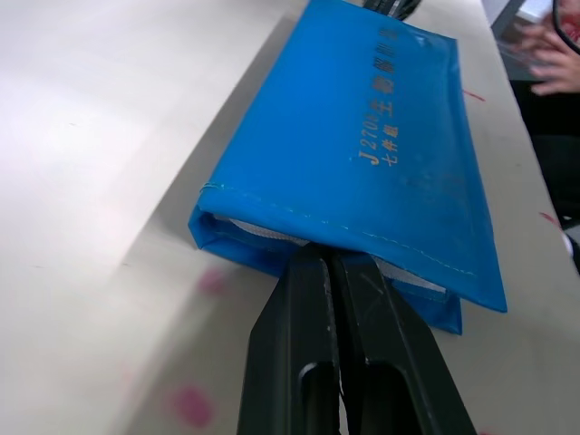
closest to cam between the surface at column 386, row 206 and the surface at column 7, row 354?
The surface at column 7, row 354
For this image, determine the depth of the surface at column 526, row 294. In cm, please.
12.6 cm
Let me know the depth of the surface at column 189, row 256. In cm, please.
9.9 cm
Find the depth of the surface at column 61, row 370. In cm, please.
7.5 cm
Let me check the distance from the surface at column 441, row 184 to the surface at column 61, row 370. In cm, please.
11.5 cm
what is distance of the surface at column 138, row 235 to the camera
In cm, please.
9.9 cm
